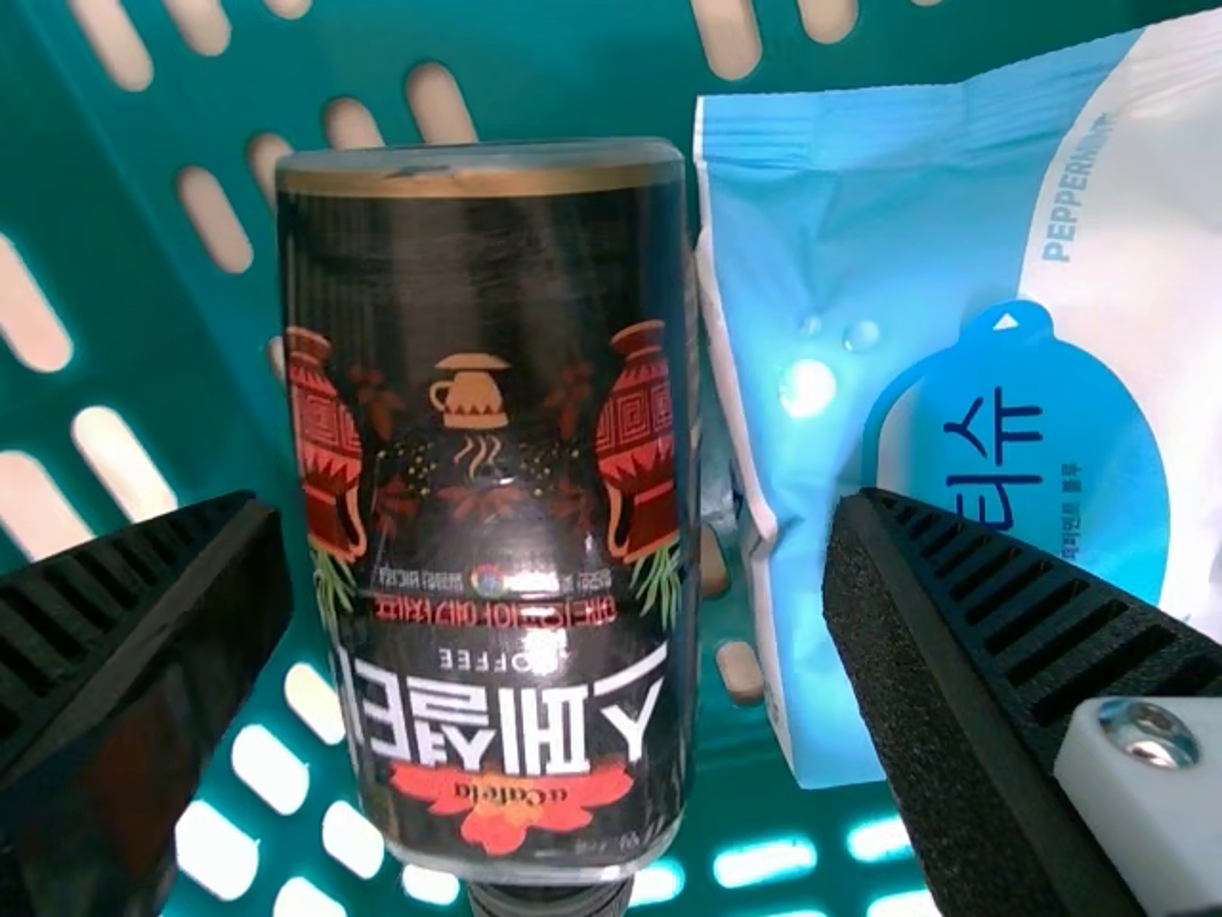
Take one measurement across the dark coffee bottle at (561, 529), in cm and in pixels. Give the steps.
Physical size ≈ 6.0 cm
Edge pixels: (311, 540), (698, 524)
Apparent size = √((698 − 311)² + (540 − 524)²) = 387 px
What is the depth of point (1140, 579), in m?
0.117
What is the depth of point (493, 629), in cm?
10.6
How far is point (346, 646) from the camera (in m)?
0.116
